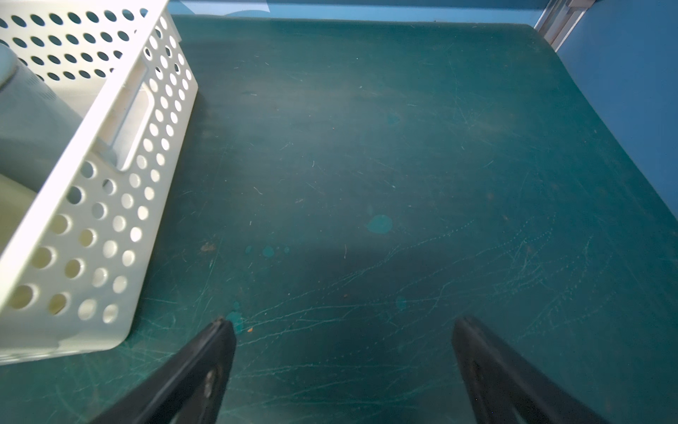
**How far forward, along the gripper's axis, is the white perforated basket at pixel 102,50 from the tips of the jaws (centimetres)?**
Close to 20.8 centimetres.

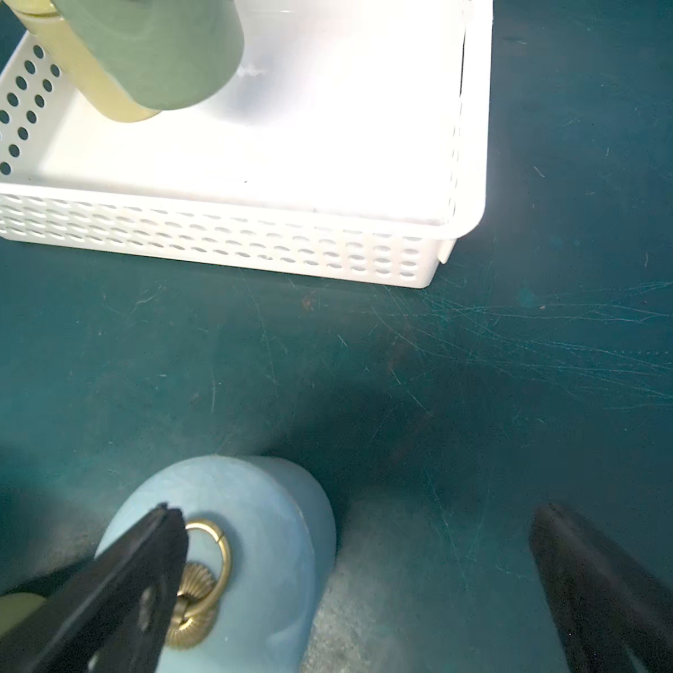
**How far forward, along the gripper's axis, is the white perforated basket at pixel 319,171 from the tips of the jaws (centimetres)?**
Close to 24.5 centimetres.

